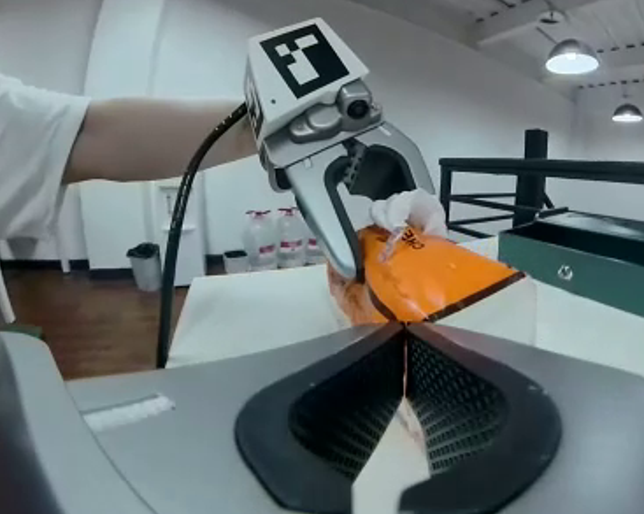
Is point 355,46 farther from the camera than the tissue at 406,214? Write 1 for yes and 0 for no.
1
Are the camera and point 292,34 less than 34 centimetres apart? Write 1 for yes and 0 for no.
1
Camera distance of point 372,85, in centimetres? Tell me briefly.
Looking through the camera, point 372,85 is about 187.8 centimetres away.
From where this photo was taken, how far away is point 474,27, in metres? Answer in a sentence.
From where the picture was taken, point 474,27 is about 1.806 metres away.
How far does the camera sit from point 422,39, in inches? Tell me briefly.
Point 422,39 lies at roughly 70.2 inches from the camera.
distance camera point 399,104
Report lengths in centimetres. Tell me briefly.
The camera is separated from point 399,104 by 198.6 centimetres.
